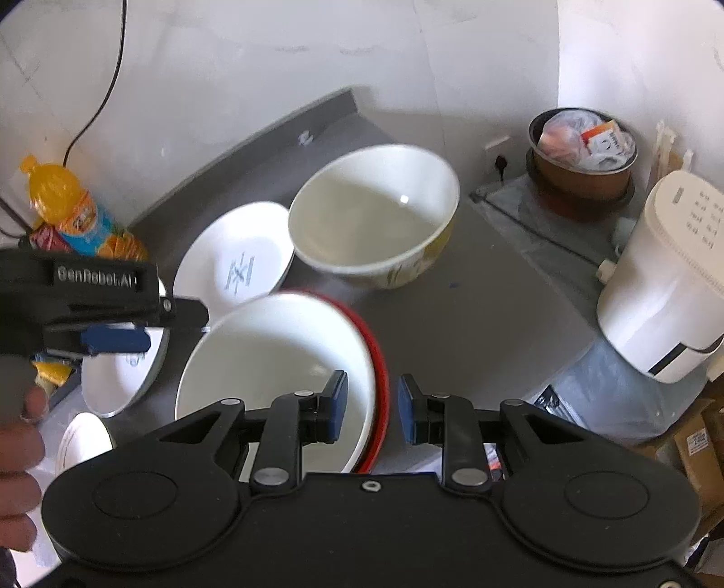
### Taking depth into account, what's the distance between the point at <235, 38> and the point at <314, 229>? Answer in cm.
33.9 cm

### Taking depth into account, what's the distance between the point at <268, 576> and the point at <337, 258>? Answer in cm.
30.3 cm

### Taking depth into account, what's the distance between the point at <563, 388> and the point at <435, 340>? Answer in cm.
39.7 cm

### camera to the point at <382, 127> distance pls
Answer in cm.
57.5 cm

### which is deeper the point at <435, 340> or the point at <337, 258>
the point at <337, 258>

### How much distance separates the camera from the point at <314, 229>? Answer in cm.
31.5 cm

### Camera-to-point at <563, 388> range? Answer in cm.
51.9 cm

